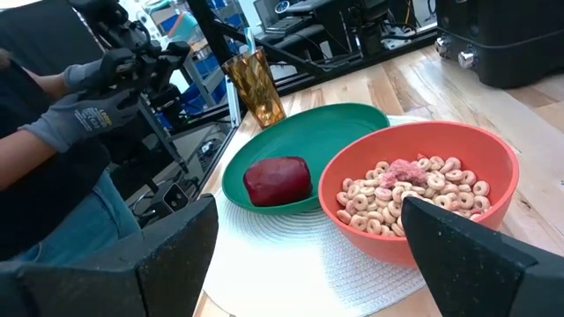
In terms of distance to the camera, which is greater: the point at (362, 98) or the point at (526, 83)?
point at (362, 98)
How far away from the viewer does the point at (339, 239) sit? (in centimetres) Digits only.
30.2
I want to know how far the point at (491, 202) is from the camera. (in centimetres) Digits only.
23.6
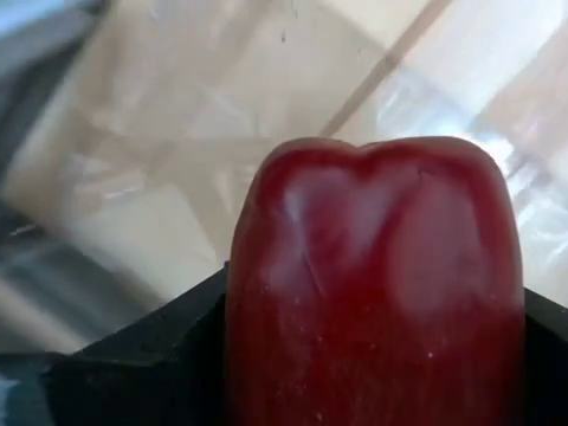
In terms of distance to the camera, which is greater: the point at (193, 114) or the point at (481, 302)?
point at (193, 114)
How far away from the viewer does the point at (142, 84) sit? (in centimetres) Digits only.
17.1
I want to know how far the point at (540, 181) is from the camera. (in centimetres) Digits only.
16.3
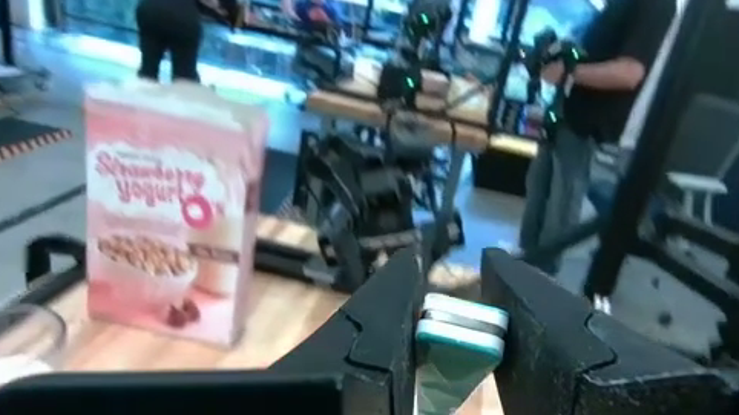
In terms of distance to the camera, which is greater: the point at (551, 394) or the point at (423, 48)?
point at (423, 48)
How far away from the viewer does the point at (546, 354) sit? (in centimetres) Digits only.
6.6
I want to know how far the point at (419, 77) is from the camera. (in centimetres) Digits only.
228.1
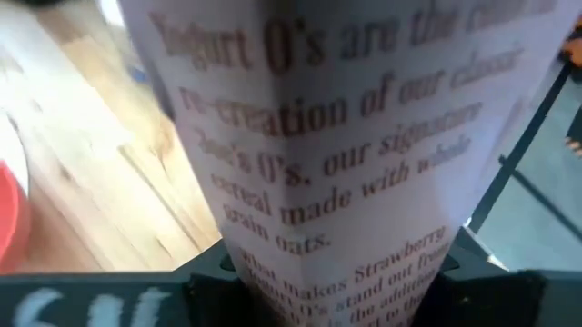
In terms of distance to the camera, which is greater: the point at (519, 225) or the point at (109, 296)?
point at (519, 225)
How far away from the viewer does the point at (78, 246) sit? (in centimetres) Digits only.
29.3
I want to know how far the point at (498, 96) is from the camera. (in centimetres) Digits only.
4.6
